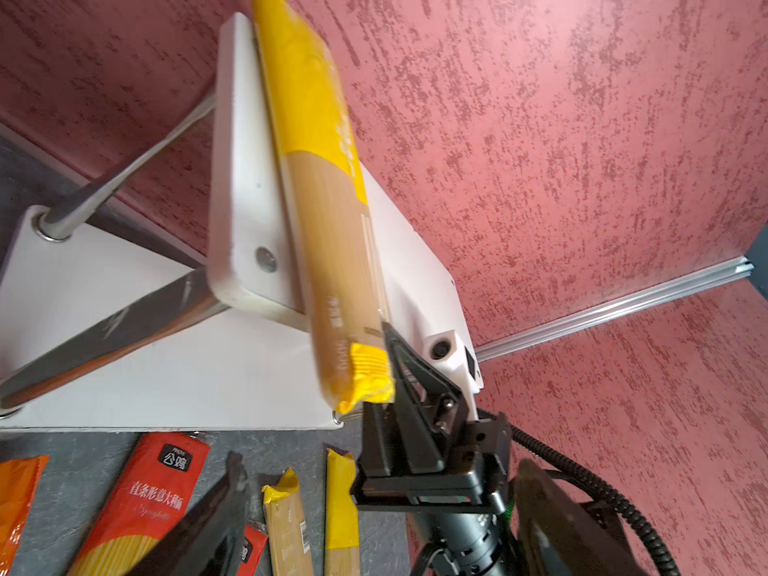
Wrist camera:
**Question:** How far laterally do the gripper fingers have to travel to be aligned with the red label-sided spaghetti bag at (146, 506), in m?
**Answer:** 0.250 m to the left.

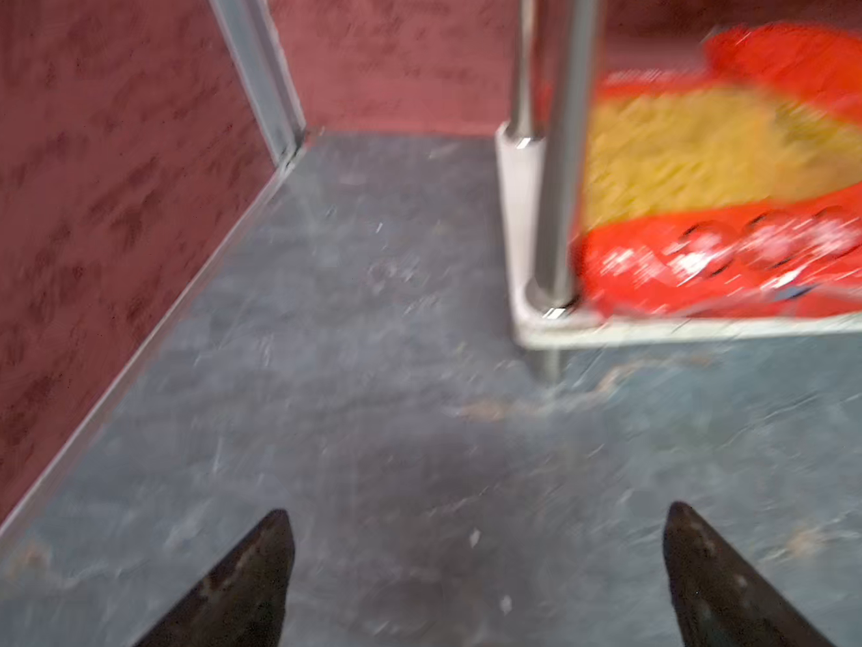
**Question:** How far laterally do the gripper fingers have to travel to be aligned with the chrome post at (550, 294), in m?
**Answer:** 0.038 m to the right.

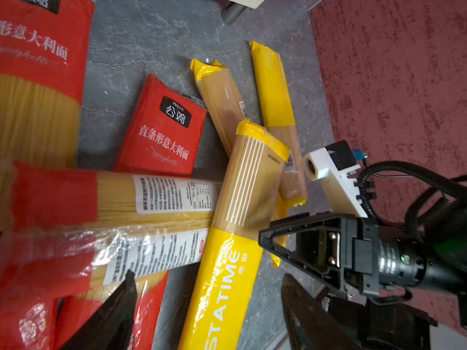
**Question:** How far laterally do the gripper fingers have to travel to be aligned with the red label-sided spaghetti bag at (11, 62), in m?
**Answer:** 0.145 m to the left.

